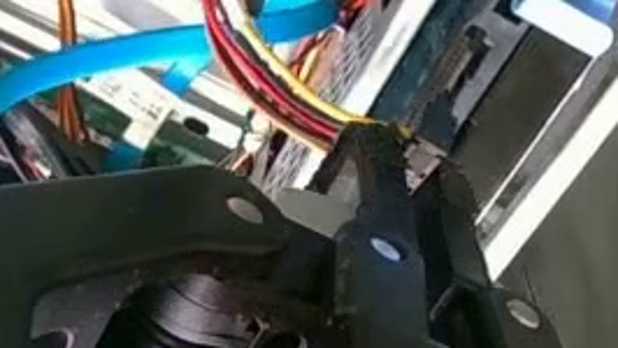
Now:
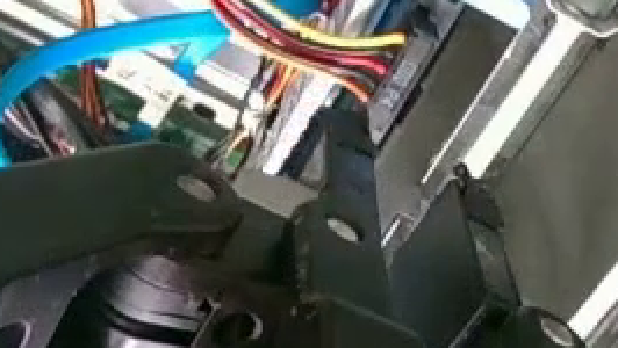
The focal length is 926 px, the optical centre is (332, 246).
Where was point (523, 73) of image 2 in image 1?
[594, 108]
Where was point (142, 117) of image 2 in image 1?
[128, 135]
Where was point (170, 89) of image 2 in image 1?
[160, 104]
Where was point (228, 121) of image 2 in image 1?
[227, 139]
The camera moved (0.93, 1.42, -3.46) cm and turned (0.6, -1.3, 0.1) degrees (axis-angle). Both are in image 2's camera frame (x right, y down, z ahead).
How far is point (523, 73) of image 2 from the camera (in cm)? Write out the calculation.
In image 1: (594, 108)
Lens distortion: small
Without the rotation = (594, 108) rotated by (-0.6, 1.3, -0.1) degrees = (616, 117)
Shift in x = 616 - 523 = 93 px
Pixels from centre = 616 - 332 = 284 px
Depth = (focal length * move right - pixels from centre * move ahead) / shift = (926 * 0.93 - 284 * (-3.46)) / 93 = (861.18 - (-982.64)) / 93 = 1843.82 / 93 = 19.8 cm
